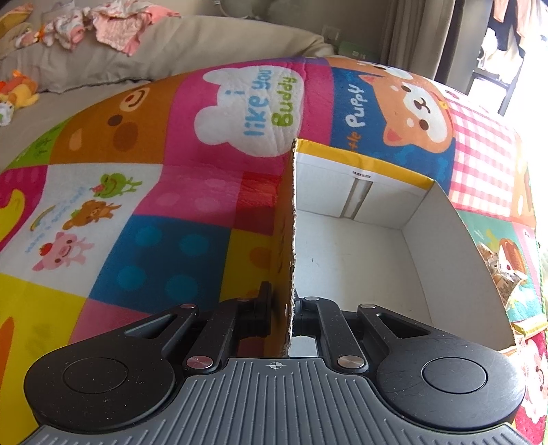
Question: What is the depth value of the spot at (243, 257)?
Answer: 20.9 centimetres

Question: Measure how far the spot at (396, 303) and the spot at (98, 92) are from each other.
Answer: 107.0 centimetres

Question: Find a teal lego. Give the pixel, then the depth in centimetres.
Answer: no teal lego in this image

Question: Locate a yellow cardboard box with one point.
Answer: (445, 246)

